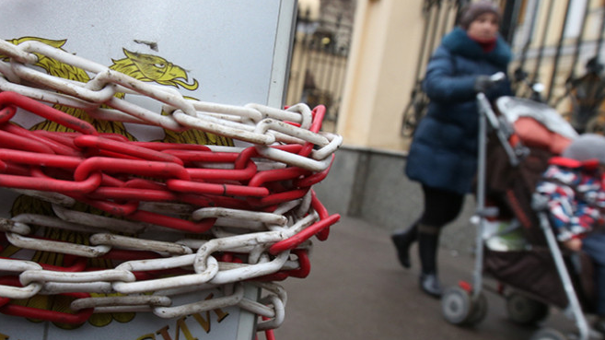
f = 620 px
The estimated depth of the black boot at (428,259) from the camera is three hundred eight centimetres.
Looking through the camera, the woman in blue puffer coat is about two hundred ninety-seven centimetres away.
The camera's distance to the surface at (549,210) comes out to two hundred forty-three centimetres.
Measured from the camera, the surface at (194,33) is seventy-two centimetres away.
